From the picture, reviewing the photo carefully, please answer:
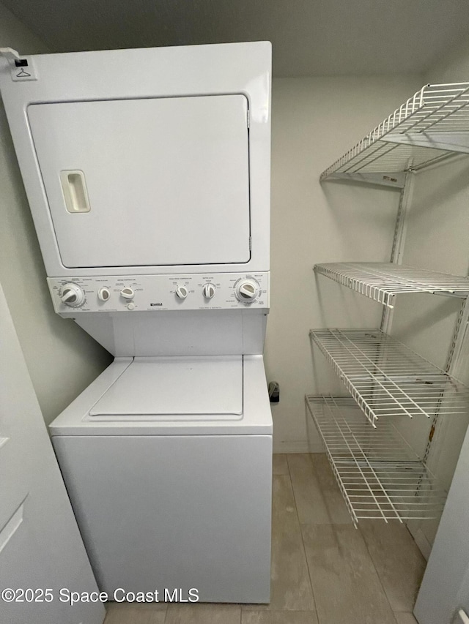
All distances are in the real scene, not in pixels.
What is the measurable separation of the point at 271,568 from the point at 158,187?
1.96 metres

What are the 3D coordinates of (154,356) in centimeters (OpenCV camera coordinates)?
(-43, 24, 143)

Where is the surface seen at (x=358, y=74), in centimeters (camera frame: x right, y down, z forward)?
(66, -127, 144)

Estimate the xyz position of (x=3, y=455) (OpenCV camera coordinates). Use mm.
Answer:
(-663, 412, 773)

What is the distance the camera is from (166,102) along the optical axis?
910 mm

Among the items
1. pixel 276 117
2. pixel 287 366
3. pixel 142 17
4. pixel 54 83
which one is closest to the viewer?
pixel 54 83

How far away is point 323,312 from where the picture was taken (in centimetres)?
186

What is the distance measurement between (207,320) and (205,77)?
0.89 metres

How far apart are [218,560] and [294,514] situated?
0.72 metres

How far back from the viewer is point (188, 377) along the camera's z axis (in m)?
1.25

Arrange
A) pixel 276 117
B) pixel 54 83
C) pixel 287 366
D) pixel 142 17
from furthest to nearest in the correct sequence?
pixel 287 366, pixel 276 117, pixel 142 17, pixel 54 83

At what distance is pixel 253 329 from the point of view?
1305 millimetres

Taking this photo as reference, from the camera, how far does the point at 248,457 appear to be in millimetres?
974

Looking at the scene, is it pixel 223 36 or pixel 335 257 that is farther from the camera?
pixel 335 257

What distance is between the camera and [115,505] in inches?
41.9

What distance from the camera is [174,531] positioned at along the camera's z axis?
1.11 m

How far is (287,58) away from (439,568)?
7.77ft

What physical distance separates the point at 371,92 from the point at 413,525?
2454mm

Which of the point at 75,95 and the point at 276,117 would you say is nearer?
the point at 75,95

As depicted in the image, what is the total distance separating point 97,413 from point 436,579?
5.10 ft

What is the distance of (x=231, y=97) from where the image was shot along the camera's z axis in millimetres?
895

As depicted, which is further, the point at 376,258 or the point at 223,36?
the point at 376,258

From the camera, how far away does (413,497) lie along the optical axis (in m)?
1.55
